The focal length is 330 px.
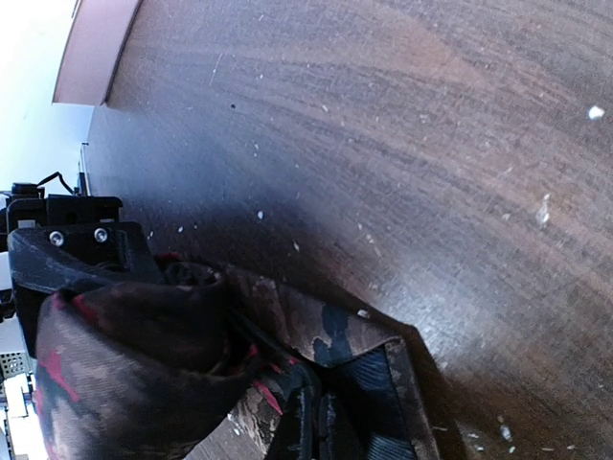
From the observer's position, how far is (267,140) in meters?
0.119

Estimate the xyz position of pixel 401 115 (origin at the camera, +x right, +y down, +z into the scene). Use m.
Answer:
(0.024, -0.030, 0.081)

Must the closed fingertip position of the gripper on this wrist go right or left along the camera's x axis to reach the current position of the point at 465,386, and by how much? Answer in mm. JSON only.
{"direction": "right", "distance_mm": 36}

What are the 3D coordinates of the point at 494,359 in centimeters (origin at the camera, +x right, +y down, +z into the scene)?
(4.3, 3.1, 6.3)

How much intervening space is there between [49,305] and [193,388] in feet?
0.146

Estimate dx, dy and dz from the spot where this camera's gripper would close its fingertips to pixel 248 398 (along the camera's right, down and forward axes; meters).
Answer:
(-0.027, 0.015, 0.026)

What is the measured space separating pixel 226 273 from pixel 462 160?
0.327 ft

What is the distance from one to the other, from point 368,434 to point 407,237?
0.192 feet

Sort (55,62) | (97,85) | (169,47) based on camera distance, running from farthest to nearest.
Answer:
(55,62), (97,85), (169,47)

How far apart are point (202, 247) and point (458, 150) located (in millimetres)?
123

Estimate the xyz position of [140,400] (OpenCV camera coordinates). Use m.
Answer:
(-0.040, 0.040, 0.062)

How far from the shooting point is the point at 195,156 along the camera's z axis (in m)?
0.160

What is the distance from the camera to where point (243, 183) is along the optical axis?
129mm

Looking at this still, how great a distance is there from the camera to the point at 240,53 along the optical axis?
0.136 m

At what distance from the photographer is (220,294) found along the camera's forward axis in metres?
0.102

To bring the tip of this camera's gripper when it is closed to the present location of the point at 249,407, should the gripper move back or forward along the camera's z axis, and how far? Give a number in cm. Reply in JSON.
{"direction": "forward", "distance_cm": 2.7}

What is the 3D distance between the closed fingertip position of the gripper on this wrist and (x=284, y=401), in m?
0.015

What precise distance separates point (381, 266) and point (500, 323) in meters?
0.035

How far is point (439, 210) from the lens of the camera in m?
0.075

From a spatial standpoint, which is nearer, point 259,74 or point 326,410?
point 326,410

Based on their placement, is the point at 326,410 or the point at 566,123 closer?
the point at 566,123

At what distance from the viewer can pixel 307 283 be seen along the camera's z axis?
0.104m

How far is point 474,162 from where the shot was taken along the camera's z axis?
0.068 metres

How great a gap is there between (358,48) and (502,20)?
4.5 centimetres

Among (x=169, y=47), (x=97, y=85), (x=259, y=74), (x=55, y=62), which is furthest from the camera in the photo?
(x=55, y=62)

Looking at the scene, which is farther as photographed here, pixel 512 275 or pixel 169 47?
pixel 169 47

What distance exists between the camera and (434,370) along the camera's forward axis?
7.3 cm
